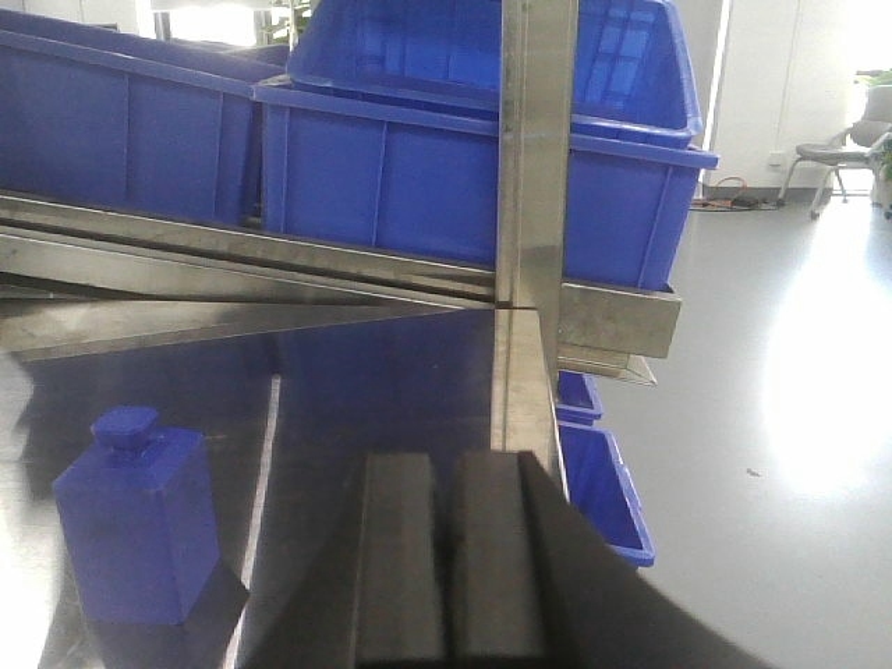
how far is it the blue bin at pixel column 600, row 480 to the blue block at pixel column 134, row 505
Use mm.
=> 1049
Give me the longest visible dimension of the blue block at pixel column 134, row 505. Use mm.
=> 92
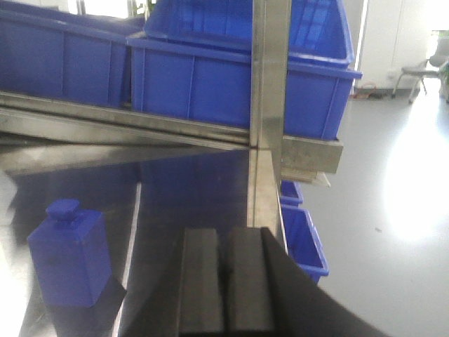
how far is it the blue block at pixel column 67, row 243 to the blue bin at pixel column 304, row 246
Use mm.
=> 1017
